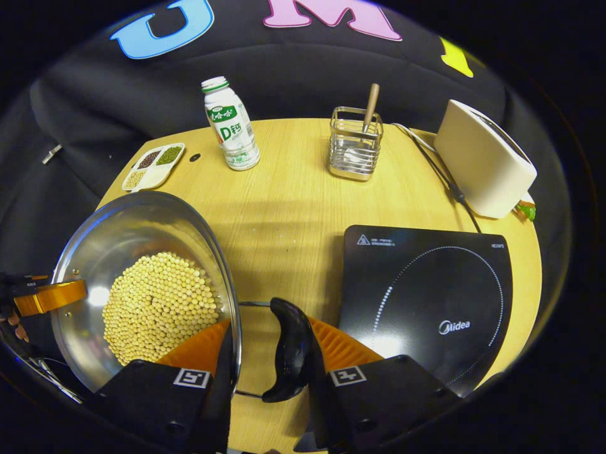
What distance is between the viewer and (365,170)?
0.317 m

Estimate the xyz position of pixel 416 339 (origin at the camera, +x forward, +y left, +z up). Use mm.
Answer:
(154, -124, -127)

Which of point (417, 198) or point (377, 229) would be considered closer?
point (377, 229)

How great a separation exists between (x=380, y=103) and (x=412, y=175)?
35.7cm

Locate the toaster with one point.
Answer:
(483, 167)

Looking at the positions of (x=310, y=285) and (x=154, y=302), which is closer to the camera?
(x=154, y=302)

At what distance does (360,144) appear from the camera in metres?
0.280

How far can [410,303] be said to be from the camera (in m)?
0.177

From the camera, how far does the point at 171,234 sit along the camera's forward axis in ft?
0.568

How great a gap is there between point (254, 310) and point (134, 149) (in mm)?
747

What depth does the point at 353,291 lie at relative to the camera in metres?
0.192

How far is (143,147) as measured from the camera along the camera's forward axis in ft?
1.625

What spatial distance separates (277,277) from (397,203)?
0.756 feet

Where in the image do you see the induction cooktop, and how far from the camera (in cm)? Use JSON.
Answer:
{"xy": [430, 302], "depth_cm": 17.4}

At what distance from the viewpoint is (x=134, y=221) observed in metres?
0.165

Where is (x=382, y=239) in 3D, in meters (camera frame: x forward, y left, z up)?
(0.221, -0.093, -0.016)

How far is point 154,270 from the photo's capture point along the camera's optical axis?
18.0 cm

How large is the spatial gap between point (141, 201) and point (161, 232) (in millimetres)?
45
